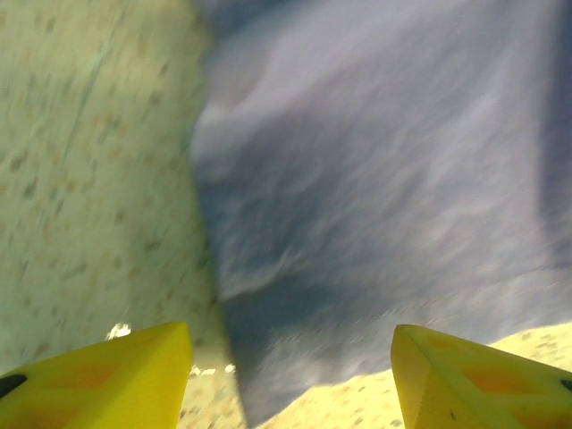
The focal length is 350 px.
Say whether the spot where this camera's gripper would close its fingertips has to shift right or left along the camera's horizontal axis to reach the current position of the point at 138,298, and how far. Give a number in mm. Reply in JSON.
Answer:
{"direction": "left", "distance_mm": 46}

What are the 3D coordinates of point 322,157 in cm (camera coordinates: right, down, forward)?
(1.1, -1.8, 10.9)

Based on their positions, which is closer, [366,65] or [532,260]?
[366,65]

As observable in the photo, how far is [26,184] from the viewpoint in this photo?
0.10 metres

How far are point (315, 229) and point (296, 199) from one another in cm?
1.2

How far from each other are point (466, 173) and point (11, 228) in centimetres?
14.2

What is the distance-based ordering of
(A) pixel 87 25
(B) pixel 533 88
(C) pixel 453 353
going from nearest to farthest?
(C) pixel 453 353 < (A) pixel 87 25 < (B) pixel 533 88

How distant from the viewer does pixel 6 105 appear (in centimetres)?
9.4

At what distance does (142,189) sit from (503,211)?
12.2cm

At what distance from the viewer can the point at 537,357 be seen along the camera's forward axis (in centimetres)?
13.5

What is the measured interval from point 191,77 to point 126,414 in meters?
0.09

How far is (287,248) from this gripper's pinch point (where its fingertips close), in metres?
0.03

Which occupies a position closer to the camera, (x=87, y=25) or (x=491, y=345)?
(x=87, y=25)

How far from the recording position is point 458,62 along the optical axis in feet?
0.37

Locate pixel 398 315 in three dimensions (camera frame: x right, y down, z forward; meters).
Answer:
(0.040, 0.036, 0.122)

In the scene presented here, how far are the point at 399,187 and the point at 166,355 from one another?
0.08 metres

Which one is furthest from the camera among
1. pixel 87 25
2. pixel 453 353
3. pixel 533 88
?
pixel 533 88

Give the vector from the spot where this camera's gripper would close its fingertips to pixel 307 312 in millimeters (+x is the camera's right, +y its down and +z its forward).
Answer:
(6, -2, 21)

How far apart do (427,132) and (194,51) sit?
0.08 m

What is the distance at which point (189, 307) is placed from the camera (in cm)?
10.8

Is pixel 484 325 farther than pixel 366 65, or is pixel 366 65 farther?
pixel 484 325

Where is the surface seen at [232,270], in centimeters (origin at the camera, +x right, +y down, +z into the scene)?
(-1.6, 1.7, 10.8)

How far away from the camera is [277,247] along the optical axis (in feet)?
0.36

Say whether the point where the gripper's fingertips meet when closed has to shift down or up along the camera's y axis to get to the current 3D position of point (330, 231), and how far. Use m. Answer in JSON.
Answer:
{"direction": "up", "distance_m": 0.029}

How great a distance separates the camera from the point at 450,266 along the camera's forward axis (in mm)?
123

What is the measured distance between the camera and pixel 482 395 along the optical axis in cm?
5.9

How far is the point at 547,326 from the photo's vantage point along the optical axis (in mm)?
134
